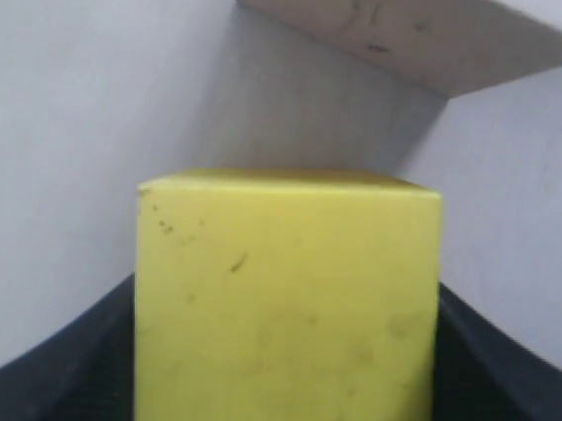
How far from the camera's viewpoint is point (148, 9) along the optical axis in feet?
0.511

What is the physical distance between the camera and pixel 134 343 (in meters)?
0.096

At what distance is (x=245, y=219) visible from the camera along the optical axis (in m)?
0.089

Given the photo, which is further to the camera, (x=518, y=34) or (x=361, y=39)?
(x=361, y=39)

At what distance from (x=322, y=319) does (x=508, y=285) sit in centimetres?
10.2

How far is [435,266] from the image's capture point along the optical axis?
94mm

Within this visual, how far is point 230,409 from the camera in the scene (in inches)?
3.65

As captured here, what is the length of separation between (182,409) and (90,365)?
0.072ft

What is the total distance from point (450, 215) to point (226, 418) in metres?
0.104

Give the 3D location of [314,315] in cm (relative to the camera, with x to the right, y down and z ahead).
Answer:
(0.6, 1.9, 9.1)

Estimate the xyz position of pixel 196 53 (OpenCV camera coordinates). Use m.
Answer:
(-0.028, -0.052, 0.158)

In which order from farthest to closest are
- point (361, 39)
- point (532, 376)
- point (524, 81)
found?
point (524, 81) > point (361, 39) > point (532, 376)

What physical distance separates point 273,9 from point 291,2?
16 millimetres

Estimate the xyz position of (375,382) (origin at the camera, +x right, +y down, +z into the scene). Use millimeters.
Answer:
(18, 32, 94)

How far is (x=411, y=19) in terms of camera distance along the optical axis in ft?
0.327

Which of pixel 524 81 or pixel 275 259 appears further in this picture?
pixel 524 81

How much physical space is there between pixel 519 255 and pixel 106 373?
13.6cm

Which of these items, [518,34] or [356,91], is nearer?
[518,34]

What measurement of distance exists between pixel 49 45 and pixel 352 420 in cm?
14.4

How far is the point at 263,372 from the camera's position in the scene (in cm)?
9.2

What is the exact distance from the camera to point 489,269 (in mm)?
166

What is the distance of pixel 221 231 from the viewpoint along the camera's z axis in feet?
0.291

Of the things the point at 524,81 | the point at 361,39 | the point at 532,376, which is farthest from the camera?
the point at 524,81
